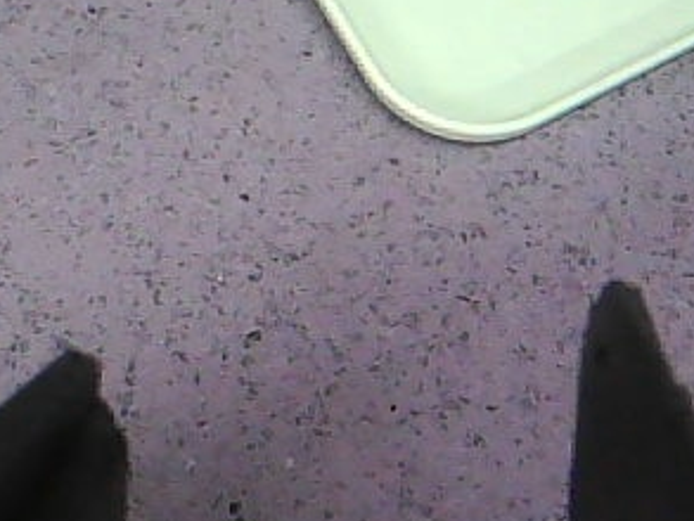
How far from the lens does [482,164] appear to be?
315 mm

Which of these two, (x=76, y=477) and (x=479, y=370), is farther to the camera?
(x=479, y=370)

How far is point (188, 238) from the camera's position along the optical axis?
0.301 meters

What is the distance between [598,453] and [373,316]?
7.13 inches

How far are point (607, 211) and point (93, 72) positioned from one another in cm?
14.4

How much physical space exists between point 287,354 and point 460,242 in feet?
0.179

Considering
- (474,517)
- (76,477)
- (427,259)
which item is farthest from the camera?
(427,259)

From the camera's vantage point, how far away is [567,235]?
1.016 ft

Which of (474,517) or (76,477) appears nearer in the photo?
(76,477)

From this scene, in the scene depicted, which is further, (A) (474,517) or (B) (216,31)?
(B) (216,31)

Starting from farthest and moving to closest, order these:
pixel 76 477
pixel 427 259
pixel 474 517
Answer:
pixel 427 259 > pixel 474 517 > pixel 76 477

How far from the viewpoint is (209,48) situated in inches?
12.57

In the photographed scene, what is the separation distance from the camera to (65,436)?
103 millimetres

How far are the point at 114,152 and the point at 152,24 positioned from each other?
40 millimetres

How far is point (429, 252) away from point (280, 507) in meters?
0.075

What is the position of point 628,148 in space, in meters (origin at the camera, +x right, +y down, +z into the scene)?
(0.079, -0.031, 0.320)

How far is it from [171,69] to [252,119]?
26 millimetres

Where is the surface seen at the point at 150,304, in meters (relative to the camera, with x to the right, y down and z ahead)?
(-0.049, 0.011, 0.294)

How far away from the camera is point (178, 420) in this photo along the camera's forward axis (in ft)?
0.936

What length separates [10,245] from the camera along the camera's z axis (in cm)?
29.6

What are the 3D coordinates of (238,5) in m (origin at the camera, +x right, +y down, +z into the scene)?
(-0.031, -0.072, 0.325)

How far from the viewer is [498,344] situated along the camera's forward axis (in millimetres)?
298

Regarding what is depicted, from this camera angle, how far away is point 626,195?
315 mm
